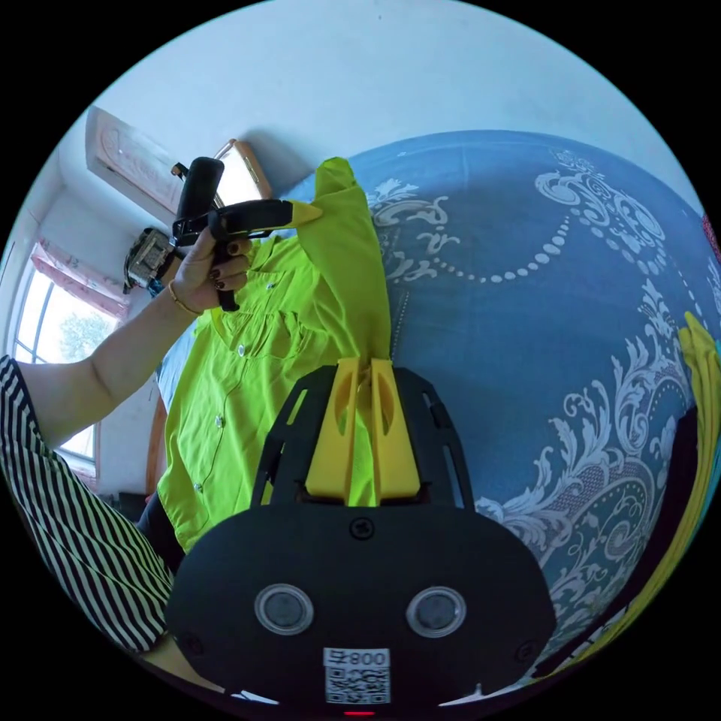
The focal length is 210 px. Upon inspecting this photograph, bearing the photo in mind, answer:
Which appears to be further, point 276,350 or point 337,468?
point 276,350

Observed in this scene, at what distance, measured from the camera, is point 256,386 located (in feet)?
0.845

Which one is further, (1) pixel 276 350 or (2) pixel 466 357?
(1) pixel 276 350

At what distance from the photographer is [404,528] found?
44 millimetres

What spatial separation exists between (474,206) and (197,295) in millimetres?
334

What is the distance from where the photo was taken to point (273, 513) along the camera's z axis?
0.150ft

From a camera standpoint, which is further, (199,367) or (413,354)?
(199,367)

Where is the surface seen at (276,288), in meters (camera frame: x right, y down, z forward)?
(-0.143, -0.128, 0.311)

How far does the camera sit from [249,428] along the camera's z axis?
9.26 inches

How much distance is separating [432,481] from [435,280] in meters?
0.178

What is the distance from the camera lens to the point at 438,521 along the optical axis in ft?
0.149

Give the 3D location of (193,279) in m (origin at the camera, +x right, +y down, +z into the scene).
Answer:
(-0.172, -0.089, 0.160)

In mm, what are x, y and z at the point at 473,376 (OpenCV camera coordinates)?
(80, 7, 142)

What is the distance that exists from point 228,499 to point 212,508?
0.177 feet

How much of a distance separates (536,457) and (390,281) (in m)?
0.203

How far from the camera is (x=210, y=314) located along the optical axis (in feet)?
1.275

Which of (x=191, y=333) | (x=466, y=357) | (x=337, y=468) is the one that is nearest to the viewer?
(x=337, y=468)

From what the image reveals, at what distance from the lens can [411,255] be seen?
0.209 metres

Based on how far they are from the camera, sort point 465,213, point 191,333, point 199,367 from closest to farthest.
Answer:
1. point 465,213
2. point 199,367
3. point 191,333

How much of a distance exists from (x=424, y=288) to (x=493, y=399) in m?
0.119

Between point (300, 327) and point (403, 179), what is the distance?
0.307 metres

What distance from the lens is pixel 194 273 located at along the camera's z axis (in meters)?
0.156

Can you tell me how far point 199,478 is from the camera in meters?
0.260
